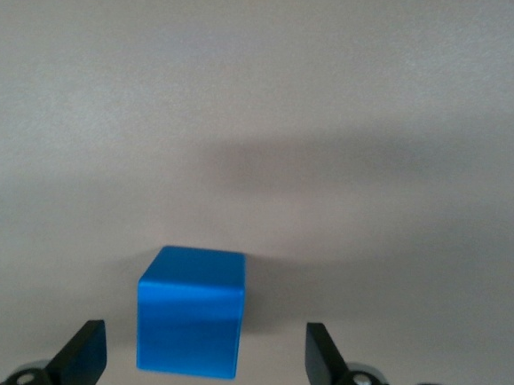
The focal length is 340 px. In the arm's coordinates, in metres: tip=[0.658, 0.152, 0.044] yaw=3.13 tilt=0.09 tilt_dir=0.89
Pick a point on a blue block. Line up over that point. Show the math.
Blue block: pixel (192, 312)
Where the gripper would land: (209, 331)
Offset right in the picture ≈ -0.007 m
Offset up in the picture ≈ 0.012 m
Picture right, in the arm's axes = (cos(yaw), sin(yaw)) = (cos(3.13), sin(3.13)) = (-1.000, 0.012)
Picture up, in the arm's axes = (-sin(yaw), cos(yaw)) = (-0.012, -1.000)
Move = offset right * picture right + offset up * picture up = -0.007 * (-1.000, 0.012) + 0.012 * (-0.012, -1.000) = (0.007, -0.012) m
Target = tip + move = (0.658, 0.152) + (0.007, -0.012) = (0.665, 0.140) m
Length of the move = sqrt(0.007^2 + (-0.012)^2) = 0.014 m
Lined up before the move (within 0.02 m)? 0.014 < 0.02, so yes
